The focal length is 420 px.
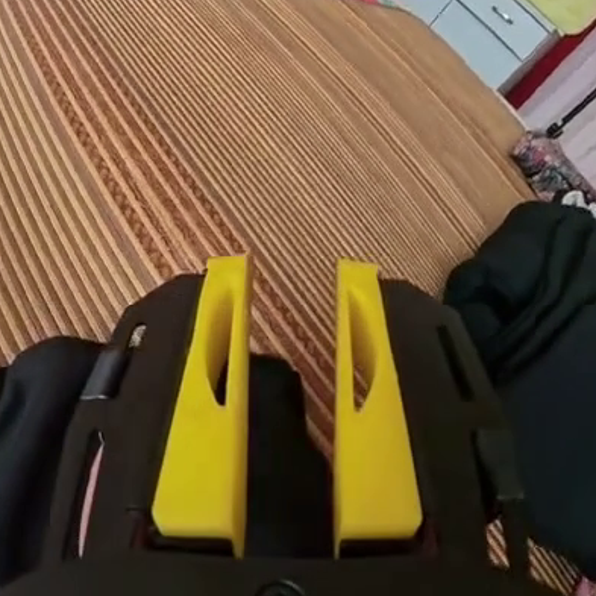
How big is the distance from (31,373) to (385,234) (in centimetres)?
40.8

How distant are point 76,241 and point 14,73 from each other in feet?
0.721

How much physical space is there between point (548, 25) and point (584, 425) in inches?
89.81

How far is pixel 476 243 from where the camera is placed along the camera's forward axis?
635 millimetres

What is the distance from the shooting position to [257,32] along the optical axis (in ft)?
1.983

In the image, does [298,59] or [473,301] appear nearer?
[473,301]

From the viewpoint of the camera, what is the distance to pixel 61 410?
8.90 inches

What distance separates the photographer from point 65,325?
0.272 metres

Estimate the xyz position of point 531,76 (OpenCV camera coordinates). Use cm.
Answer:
(139.9, -130.9, 210.2)

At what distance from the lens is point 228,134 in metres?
0.460

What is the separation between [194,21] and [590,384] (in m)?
0.672

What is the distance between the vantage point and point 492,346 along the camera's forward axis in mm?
385

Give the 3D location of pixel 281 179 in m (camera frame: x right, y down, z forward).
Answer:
(-0.019, -0.133, 0.467)

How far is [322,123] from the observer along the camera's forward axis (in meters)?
0.562

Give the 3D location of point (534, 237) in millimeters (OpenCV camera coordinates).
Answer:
(276, -68, 448)

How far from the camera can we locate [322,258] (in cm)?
43.6

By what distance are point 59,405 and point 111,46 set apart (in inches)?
16.67

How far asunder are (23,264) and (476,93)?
1183mm

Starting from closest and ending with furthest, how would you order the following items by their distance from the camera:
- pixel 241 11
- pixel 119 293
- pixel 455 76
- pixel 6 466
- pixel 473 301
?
1. pixel 6 466
2. pixel 119 293
3. pixel 473 301
4. pixel 241 11
5. pixel 455 76

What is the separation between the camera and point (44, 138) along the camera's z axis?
13.04 inches

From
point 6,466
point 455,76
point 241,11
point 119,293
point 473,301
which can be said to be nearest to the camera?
point 6,466

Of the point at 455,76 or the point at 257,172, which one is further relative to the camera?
the point at 455,76
